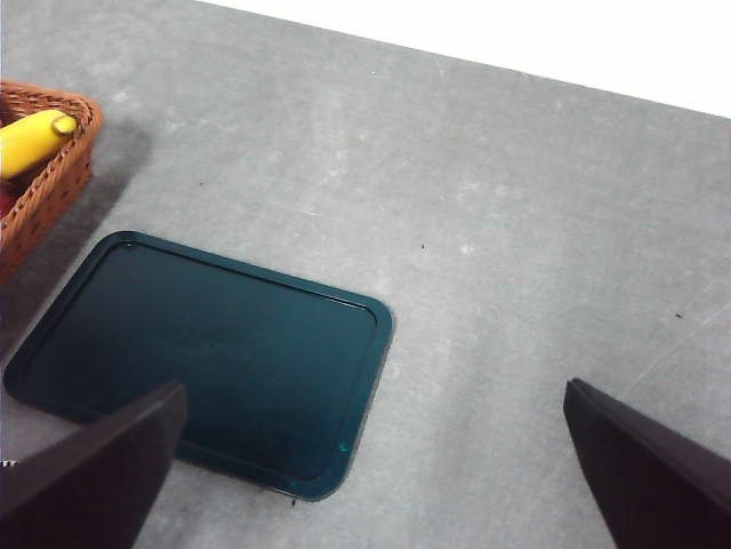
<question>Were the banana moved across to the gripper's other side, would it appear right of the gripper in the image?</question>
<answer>Yes</answer>
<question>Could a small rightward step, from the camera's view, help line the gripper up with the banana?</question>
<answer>No</answer>
